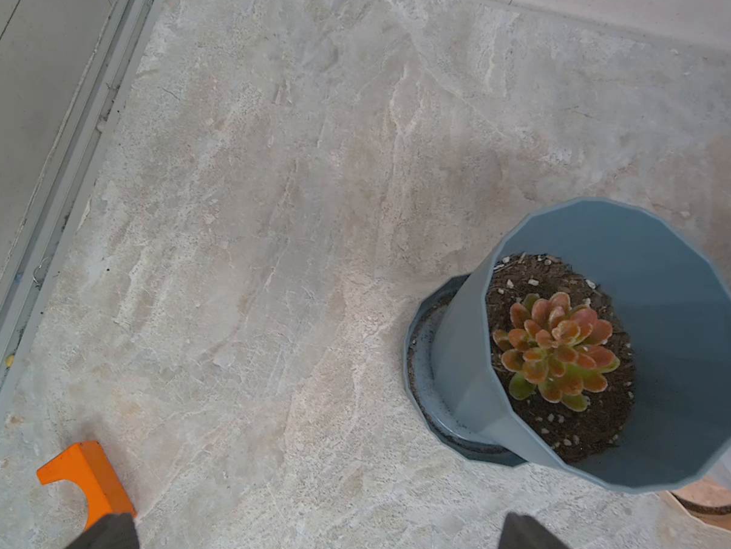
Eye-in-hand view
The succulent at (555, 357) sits 191 mm from the gripper's fingertips.
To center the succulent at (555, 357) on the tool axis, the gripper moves 134 mm to the right and 44 mm down.
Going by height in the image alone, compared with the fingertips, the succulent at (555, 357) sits higher.
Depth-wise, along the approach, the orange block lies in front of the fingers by 125 mm.
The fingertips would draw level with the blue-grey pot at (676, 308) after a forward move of 144 mm.
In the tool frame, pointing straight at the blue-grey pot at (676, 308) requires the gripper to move down.
